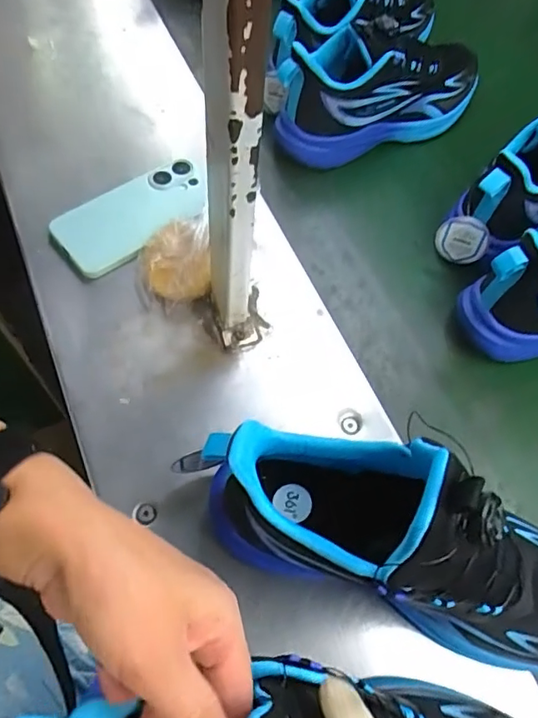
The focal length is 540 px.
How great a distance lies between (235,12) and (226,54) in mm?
20

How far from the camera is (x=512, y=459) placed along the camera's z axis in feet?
1.547

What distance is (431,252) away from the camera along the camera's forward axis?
56.7 cm

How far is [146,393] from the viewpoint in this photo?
0.445 meters

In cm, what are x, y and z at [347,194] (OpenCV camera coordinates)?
(8.7, -18.1, 59.1)

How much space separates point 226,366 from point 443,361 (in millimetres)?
204

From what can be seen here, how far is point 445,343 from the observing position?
1.680 ft

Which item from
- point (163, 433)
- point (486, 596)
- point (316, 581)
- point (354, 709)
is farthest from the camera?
point (163, 433)

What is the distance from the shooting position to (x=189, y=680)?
213 mm

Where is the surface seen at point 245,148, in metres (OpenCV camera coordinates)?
(-0.013, -0.118, 0.302)

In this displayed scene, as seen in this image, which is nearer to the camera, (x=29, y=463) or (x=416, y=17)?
(x=29, y=463)

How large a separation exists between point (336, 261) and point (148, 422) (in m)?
0.247

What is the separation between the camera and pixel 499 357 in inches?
19.44

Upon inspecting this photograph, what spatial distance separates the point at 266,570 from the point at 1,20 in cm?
73.9

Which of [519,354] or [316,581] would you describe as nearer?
[316,581]

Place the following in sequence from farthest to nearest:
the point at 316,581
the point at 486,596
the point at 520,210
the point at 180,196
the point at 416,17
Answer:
1. the point at 416,17
2. the point at 180,196
3. the point at 520,210
4. the point at 316,581
5. the point at 486,596

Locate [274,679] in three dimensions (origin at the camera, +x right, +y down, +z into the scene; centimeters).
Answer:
(0.3, 15.4, 25.9)

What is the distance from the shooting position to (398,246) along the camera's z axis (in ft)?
1.841

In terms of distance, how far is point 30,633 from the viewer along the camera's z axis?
33.6cm

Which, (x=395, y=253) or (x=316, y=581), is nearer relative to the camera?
(x=316, y=581)

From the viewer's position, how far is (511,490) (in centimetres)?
45.8

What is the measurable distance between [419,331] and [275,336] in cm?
14.4

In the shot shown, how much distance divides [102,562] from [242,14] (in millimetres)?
239
